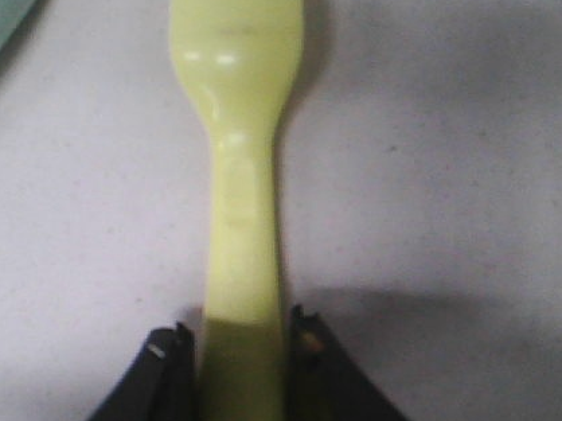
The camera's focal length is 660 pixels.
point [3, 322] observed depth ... 0.13 metres.
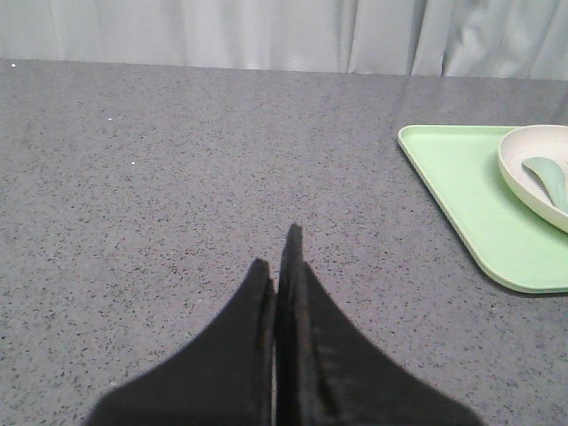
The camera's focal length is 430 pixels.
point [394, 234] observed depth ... 0.40 metres.
